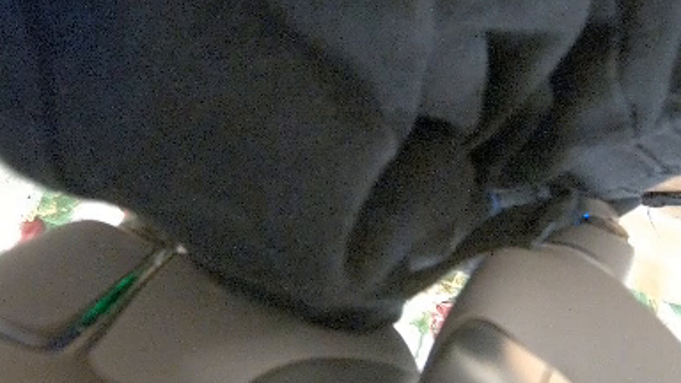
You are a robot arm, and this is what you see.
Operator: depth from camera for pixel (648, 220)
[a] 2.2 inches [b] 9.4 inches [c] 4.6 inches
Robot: [b] 9.4 inches
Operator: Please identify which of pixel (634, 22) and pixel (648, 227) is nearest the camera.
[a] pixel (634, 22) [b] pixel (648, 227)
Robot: [a] pixel (634, 22)
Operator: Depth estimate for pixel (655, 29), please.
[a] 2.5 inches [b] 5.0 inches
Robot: [a] 2.5 inches
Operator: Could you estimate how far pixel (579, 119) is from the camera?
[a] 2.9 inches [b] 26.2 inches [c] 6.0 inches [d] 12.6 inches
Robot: [a] 2.9 inches
